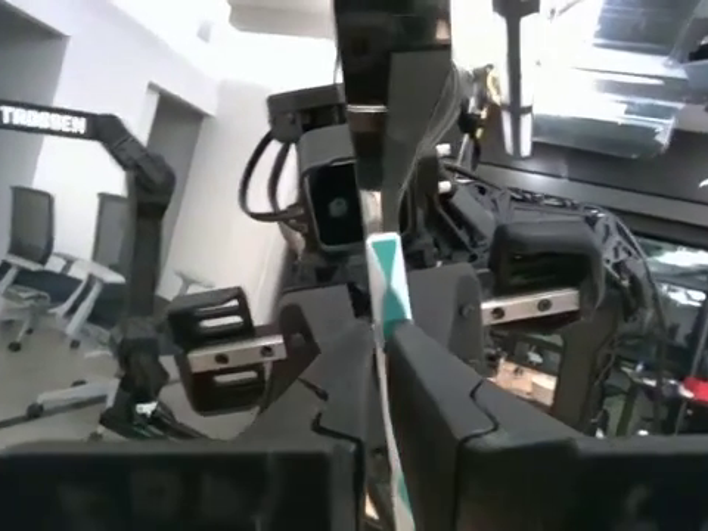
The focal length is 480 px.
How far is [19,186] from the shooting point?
3.374m

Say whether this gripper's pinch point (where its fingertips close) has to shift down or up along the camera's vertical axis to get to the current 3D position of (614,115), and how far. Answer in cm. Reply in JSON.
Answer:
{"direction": "up", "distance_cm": 130.0}

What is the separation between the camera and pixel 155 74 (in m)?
4.182

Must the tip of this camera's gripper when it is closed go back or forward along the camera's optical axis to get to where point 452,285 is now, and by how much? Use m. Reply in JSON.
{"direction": "forward", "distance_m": 0.084}

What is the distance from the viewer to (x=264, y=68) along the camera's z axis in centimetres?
451.6

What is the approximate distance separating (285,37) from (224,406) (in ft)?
15.809

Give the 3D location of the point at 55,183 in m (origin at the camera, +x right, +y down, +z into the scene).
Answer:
(-2.305, -0.631, 3.615)

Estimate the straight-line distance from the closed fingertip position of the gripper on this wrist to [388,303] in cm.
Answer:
1.0

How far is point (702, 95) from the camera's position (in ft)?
11.112

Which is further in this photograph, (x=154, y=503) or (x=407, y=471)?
(x=407, y=471)

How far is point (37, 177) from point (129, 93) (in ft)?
3.477

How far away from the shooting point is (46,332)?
3.546m

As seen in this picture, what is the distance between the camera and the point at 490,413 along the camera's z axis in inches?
2.50

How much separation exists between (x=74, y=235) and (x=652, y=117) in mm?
4860

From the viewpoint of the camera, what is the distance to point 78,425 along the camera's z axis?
2.408m

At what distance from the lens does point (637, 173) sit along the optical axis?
15.409ft

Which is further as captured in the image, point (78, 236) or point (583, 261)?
point (78, 236)

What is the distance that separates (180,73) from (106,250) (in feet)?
8.716

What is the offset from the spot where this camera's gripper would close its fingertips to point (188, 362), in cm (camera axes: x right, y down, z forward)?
(-8.4, 2.7, 11.0)

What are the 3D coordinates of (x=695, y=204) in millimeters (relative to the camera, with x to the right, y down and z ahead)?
(3243, -580, 4575)

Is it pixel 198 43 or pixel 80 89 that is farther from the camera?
pixel 198 43

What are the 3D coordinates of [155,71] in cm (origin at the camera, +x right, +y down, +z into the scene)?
(-175.9, -172.1, 417.7)

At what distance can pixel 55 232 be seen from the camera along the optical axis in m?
3.664

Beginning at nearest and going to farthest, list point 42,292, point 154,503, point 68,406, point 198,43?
point 154,503 → point 68,406 → point 42,292 → point 198,43

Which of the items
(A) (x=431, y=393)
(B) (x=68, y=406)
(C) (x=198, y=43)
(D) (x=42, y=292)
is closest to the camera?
(A) (x=431, y=393)

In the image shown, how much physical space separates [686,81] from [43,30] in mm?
4640

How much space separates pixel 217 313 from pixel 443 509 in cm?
16.7
